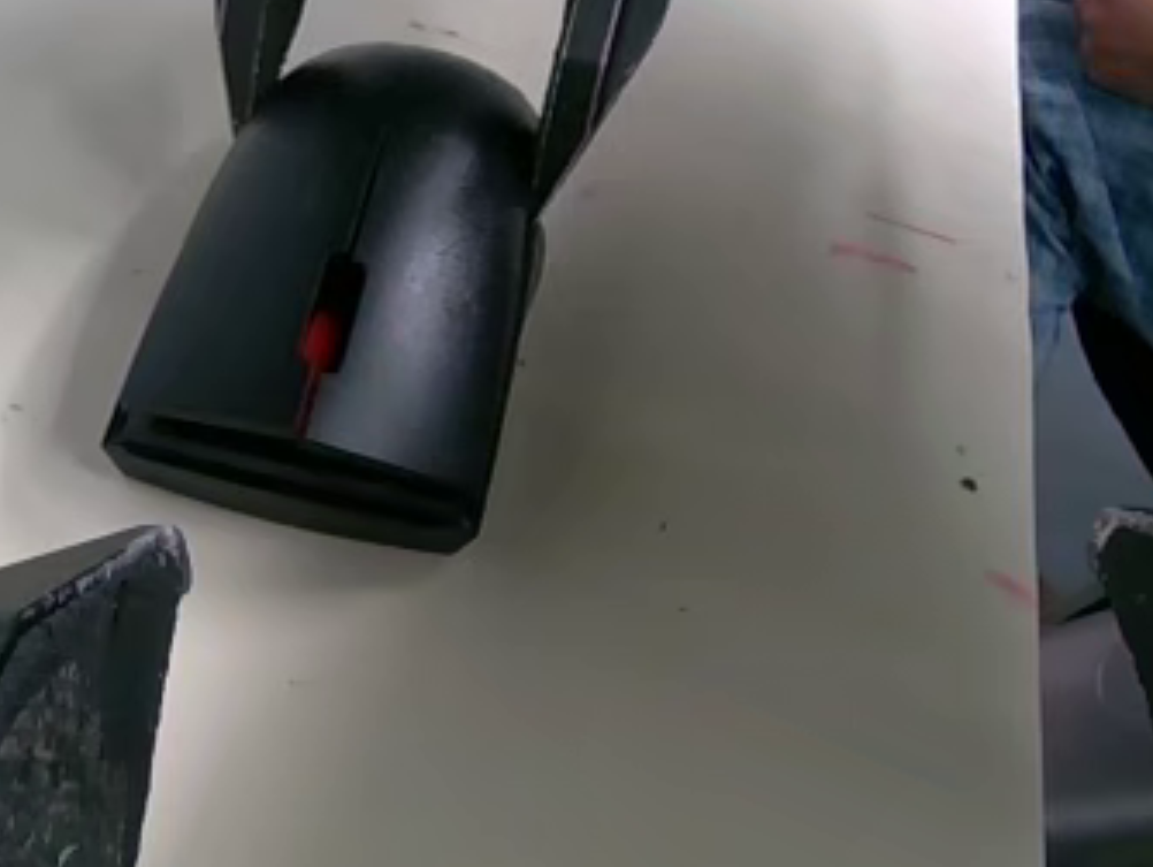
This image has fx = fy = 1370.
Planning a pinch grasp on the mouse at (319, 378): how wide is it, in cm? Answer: It measures about 5.7 centimetres.
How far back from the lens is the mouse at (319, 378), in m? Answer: 0.195 metres, roughly.
